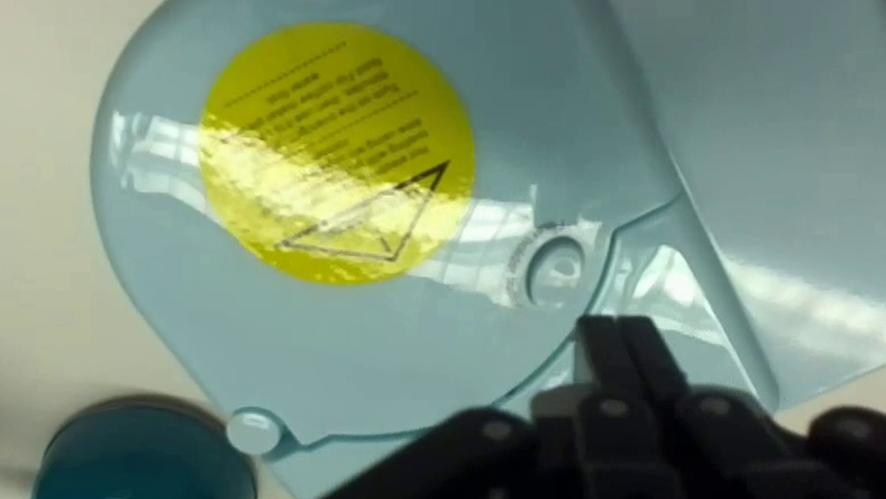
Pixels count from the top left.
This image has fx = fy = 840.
Query: What depth does the camera see the teal kettle seen at <144, 474> at? No need to be exact.
Result: 17 inches.
Query: The small round button-like dimple seen at <556, 270> to the teal kettle seen at <144, 474>, how far? No need to be exact.
Result: 13 inches.
Query: From this vantage point, how far off is the large yellow sticker seen at <336, 154>? No need to be exact.
Result: 8 inches.
Query: what depth is the small round button-like dimple seen at <556, 270> at
No need to be exact.
Result: 8 inches.
